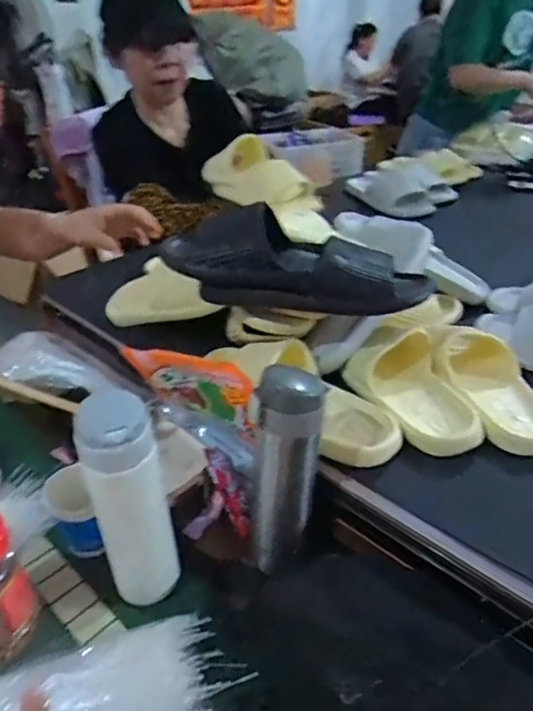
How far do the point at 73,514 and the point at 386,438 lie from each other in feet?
1.084

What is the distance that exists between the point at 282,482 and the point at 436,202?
0.946 m

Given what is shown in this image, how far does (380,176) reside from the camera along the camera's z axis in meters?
1.330

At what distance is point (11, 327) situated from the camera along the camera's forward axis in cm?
256.7

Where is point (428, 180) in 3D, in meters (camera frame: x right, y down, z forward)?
(0.404, -0.438, 1.329)

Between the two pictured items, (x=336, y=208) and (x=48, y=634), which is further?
(x=336, y=208)

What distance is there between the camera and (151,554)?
0.496m

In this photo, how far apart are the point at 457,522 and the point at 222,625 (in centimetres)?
24.9

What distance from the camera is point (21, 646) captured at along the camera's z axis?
0.496 meters

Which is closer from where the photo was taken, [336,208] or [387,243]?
[387,243]

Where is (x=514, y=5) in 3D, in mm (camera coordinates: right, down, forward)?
(679, -959, 1460)

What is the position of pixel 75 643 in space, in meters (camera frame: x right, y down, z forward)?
(-0.182, 0.276, 0.509)

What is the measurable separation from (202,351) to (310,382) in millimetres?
329

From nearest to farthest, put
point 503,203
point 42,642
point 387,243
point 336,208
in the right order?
point 42,642 → point 387,243 → point 503,203 → point 336,208

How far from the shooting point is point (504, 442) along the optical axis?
0.567m

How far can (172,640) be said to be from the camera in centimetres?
47.2

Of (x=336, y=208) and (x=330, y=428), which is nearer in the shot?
(x=330, y=428)

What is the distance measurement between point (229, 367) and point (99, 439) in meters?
0.142

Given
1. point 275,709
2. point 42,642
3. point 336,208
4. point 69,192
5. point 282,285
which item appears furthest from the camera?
point 69,192

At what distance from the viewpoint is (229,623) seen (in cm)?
53.2

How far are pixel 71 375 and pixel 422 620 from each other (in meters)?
0.646

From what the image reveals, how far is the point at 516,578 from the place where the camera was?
1.454ft

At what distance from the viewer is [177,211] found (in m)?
1.129
